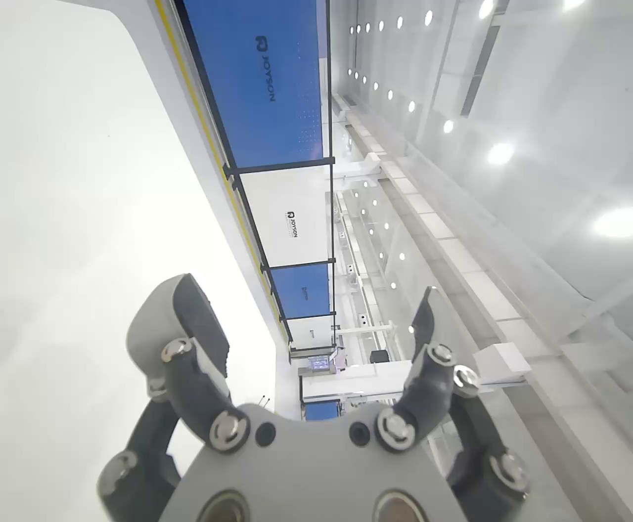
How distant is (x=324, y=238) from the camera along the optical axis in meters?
2.25

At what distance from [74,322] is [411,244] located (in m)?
5.08

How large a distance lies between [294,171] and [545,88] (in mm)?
3025

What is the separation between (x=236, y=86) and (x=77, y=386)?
2233mm

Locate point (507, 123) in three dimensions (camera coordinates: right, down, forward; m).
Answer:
(2.551, -1.951, 2.817)

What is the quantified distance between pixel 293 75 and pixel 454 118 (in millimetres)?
3371

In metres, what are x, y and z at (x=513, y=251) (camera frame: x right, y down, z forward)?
(2.663, -0.304, 2.914)

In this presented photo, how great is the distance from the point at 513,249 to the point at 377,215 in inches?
133.79

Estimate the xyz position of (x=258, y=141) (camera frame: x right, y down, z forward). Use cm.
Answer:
(-44.3, -114.6, 194.0)

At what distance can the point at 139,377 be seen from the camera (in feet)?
0.86

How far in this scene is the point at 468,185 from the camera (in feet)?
11.61

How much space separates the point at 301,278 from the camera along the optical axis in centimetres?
268.9

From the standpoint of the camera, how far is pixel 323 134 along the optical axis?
1856 mm

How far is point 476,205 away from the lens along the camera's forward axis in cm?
341.1

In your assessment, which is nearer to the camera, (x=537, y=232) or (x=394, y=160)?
(x=537, y=232)

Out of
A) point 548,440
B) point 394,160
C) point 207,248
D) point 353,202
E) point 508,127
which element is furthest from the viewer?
point 353,202

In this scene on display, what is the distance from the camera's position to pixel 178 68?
1.50 m

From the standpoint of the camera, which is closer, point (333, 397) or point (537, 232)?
point (537, 232)

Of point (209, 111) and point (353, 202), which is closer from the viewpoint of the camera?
point (209, 111)

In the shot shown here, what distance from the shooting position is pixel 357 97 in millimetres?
7000

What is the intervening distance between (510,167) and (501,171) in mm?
125

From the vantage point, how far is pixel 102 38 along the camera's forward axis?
0.763 ft

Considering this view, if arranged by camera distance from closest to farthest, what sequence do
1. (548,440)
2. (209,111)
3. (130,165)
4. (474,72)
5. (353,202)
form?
(130,165) → (209,111) → (548,440) → (474,72) → (353,202)
